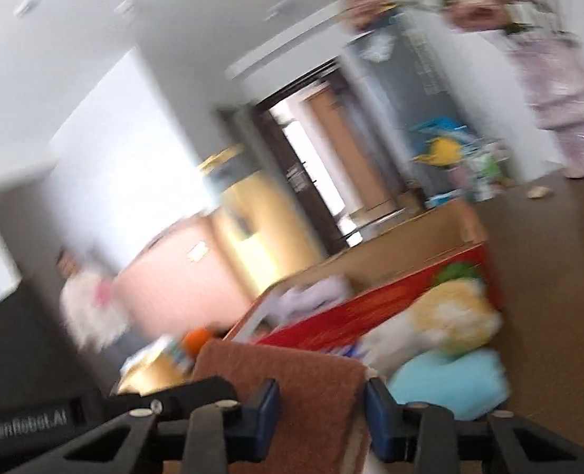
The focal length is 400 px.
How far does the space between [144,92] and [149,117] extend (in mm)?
231

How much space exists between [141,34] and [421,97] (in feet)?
7.663

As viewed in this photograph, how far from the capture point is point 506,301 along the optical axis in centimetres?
34.4

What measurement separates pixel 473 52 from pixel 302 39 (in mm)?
3331

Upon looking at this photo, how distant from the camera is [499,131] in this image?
1936mm

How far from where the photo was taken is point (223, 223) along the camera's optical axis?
699mm

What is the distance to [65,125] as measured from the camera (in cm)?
327.5

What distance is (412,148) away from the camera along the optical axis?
2.997m

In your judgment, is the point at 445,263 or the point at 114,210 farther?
the point at 114,210

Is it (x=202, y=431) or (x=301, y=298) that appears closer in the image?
(x=202, y=431)

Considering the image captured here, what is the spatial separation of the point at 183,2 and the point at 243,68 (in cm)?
195.8

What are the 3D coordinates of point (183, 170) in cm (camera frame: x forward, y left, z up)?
(306.0, 87.3, 55.3)

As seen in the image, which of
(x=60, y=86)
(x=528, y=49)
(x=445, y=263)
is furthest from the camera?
(x=60, y=86)

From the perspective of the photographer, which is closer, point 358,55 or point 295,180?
point 358,55

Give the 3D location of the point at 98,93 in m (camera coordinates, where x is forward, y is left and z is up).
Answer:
(3.088, 1.744, 1.349)

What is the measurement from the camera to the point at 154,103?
2979 mm

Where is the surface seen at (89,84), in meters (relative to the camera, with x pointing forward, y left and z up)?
(3.001, 1.804, 1.414)

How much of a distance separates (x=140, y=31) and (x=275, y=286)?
301.1 centimetres

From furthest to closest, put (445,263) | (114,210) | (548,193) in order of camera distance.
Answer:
(114,210) → (548,193) → (445,263)

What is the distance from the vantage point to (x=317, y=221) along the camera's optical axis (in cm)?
463.2

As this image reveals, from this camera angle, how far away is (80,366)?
0.651 metres

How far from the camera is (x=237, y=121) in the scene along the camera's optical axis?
419.2cm

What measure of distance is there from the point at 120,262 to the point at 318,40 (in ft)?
11.235
